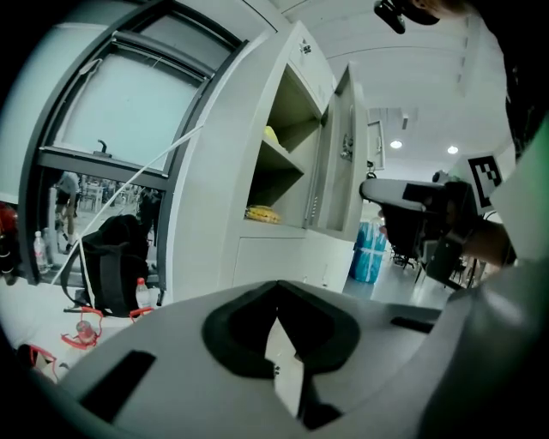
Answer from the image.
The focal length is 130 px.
**Question:** farther from camera: pixel column 250, row 177 or pixel column 214, row 106?
**Answer:** pixel column 214, row 106

**Question:** Work out how far pixel column 190, row 254 is from the camera's viewpoint. Use inches.
**Answer:** 11.0

**Question:** Less than 3.5 in between the lens and pixel column 235, row 276?
**Answer:** nope

**Question:** Which is further off, pixel column 196, row 218 or pixel column 200, row 281?
**Answer:** pixel column 196, row 218

**Question:** Say the depth of pixel column 218, row 190. Use inches.
**Answer:** 8.6

